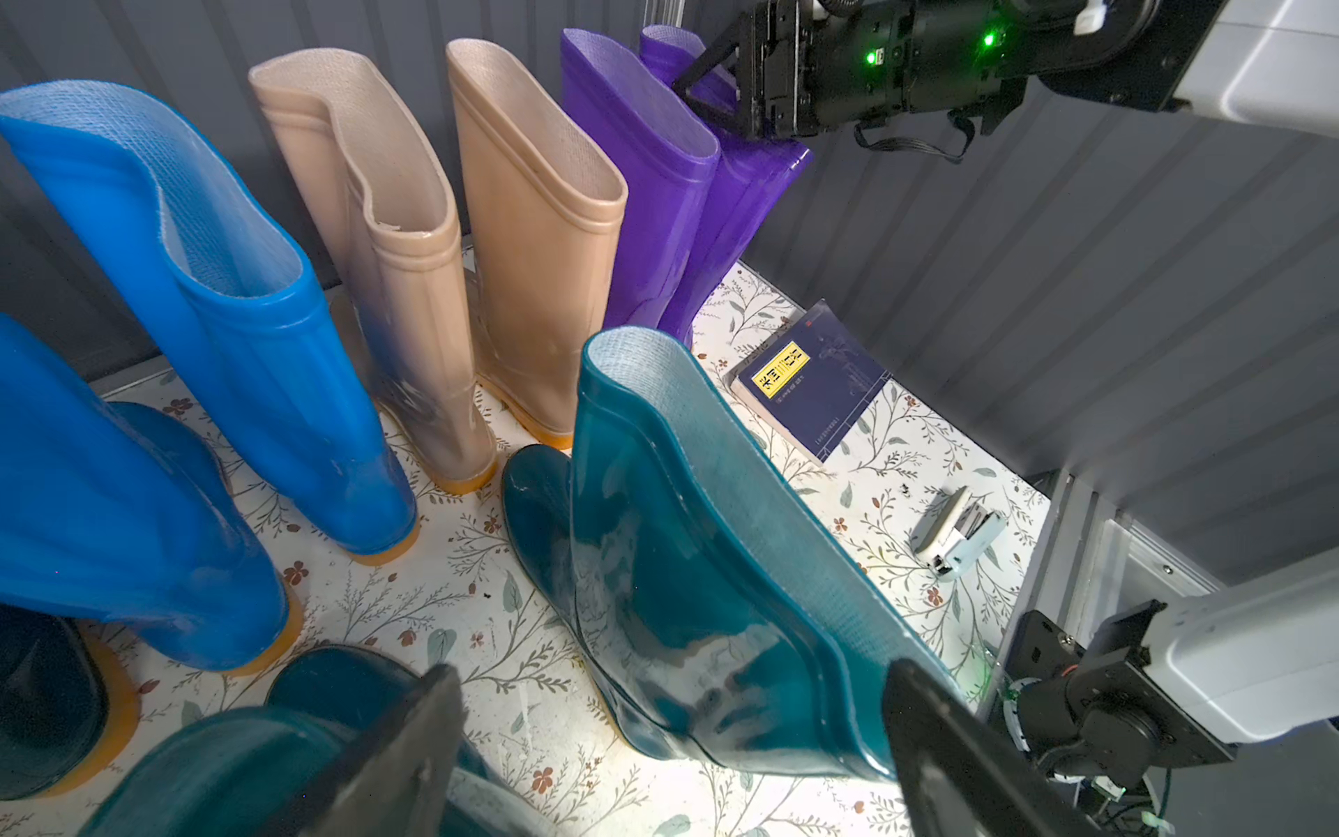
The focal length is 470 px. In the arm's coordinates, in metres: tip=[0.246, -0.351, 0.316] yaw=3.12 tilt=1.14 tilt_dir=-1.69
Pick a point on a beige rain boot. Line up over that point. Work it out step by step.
Beige rain boot: pixel (546, 190)
Going straight down, the gripper lands at: (586, 769)
Offset right in the image ≈ -0.059 m
Offset up in the image ≈ 0.227 m
Image right, in the arm's axes = (cos(yaw), sin(yaw)) = (cos(3.12), sin(3.12)) = (-1.000, 0.022)
Image up, in the arm's axes = (-sin(yaw), cos(yaw)) = (-0.022, -1.000)
Move = offset right × image right + offset up × image up = -0.059 × (-1.000, 0.022) + 0.227 × (-0.022, -1.000) = (0.054, -0.228) m
New position = tip + move = (0.246, -0.351) + (0.054, -0.228) = (0.300, -0.579) m
Distance to move = √(0.054² + (-0.228)²) = 0.234 m
Lined up already (within 0.02 m)? 0.234 ≥ 0.02, so no
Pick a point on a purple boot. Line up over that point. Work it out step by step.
Purple boot: pixel (625, 109)
Going straight down, the gripper lands at: (586, 769)
Offset right in the image ≈ -0.022 m (measured parallel to the ground, though from here the point appears right of the landing spot)
Offset up in the image ≈ 0.304 m
Image right, in the arm's axes = (cos(yaw), sin(yaw)) = (cos(3.12), sin(3.12)) = (-1.000, 0.022)
Image up, in the arm's axes = (-sin(yaw), cos(yaw)) = (-0.022, -1.000)
Move = offset right × image right + offset up × image up = -0.022 × (-1.000, 0.022) + 0.304 × (-0.022, -1.000) = (0.015, -0.304) m
New position = tip + move = (0.246, -0.351) + (0.015, -0.304) = (0.261, -0.655) m
Distance to move = √(0.015² + (-0.304)²) = 0.304 m
Lined up already (within 0.02 m)? 0.304 ≥ 0.02, so no
